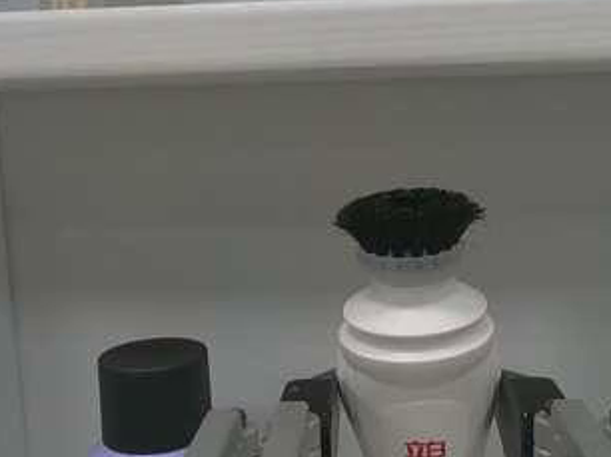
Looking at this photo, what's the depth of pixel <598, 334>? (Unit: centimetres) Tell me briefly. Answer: Estimated at 29.0 cm.
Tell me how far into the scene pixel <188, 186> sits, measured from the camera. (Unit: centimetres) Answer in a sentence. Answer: It's about 30.7 cm away.
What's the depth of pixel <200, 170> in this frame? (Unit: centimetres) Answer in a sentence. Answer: I'd estimate 30.5 cm.
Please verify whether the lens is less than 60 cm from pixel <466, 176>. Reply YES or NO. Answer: YES
